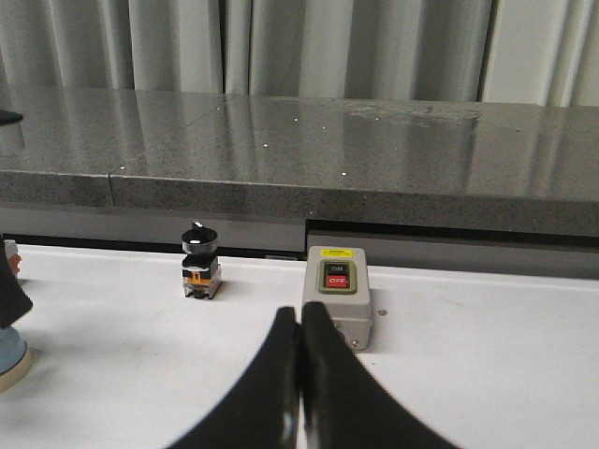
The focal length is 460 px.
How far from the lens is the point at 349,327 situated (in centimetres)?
38.6

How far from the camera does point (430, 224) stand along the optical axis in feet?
1.631

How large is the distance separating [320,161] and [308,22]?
60.8cm

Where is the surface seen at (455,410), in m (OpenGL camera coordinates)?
(0.117, -0.144, -0.341)

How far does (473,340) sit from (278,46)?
84.7cm

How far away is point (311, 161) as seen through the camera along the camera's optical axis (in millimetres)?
589

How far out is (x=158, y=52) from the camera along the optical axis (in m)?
1.096

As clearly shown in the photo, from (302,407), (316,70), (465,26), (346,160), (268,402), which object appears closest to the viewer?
(268,402)

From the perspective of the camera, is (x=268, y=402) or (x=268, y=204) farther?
(x=268, y=204)

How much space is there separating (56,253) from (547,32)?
0.998m

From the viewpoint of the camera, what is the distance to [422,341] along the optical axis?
0.412 m

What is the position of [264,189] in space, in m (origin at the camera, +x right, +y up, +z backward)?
(-0.035, 0.027, -0.504)

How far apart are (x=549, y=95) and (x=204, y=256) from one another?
89.8cm

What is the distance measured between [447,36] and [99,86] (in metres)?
0.844

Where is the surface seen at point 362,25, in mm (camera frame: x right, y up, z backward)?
(150, 425, -1048)

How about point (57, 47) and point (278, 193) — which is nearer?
point (278, 193)

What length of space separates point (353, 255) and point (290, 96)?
2.499 feet

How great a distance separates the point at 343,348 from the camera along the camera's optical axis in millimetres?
90

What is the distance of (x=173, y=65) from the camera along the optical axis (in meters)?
1.117

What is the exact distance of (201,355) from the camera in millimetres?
390

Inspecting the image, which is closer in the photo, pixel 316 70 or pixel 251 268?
pixel 251 268

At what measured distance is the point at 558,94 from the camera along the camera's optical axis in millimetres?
1004

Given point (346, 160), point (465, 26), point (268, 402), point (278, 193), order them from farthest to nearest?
point (465, 26), point (346, 160), point (278, 193), point (268, 402)
